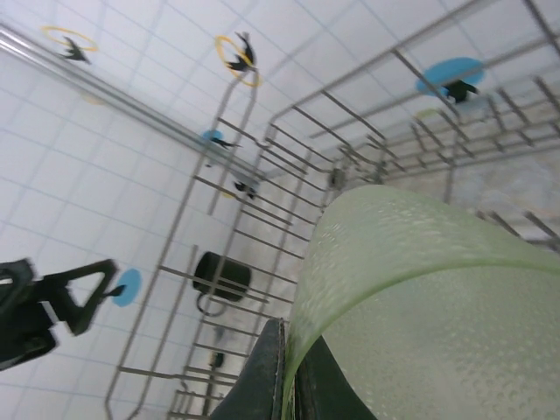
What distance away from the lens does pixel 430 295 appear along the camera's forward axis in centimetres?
12.6

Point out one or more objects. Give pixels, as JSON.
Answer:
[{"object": "black mug", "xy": [221, 276]}]

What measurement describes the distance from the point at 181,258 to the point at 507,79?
71.5 centimetres

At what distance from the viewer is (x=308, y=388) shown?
0.061m

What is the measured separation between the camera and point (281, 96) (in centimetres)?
60.3

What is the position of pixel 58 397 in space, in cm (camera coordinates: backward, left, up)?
(-66.2, 44.0, -36.6)

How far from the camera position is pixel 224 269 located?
0.686 m

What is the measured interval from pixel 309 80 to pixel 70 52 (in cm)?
48.6

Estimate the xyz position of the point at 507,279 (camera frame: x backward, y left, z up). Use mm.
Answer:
(-106, -71, -22)

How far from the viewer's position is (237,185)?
0.924 meters

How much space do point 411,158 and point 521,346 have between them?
414 mm

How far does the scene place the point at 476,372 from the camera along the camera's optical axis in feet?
0.365

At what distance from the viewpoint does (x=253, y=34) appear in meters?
0.489

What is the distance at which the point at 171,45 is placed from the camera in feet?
1.849

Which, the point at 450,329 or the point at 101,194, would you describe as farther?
the point at 101,194

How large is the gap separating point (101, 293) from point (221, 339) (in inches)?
16.73

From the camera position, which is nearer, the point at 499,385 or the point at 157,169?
the point at 499,385

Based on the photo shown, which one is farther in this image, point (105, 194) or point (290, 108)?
point (105, 194)
